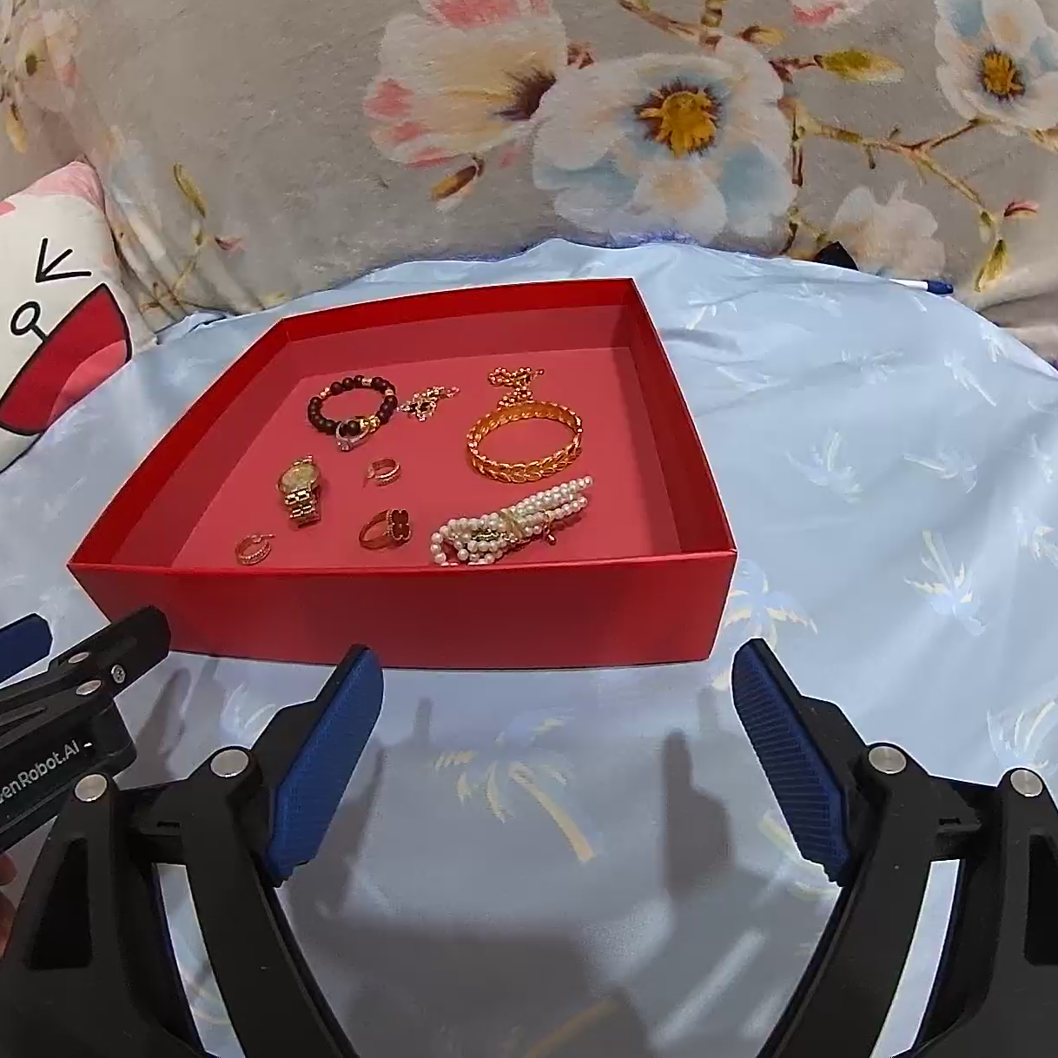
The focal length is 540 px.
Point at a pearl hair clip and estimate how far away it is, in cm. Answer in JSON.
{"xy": [512, 522], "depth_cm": 20.4}
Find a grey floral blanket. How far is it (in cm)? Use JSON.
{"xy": [642, 103], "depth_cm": 33.4}
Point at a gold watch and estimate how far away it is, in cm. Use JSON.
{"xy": [300, 489], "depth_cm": 22.8}
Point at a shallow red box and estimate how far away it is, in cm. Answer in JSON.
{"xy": [416, 614], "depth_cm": 14.8}
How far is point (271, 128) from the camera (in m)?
0.345
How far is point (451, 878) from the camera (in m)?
0.116
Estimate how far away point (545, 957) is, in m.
0.098
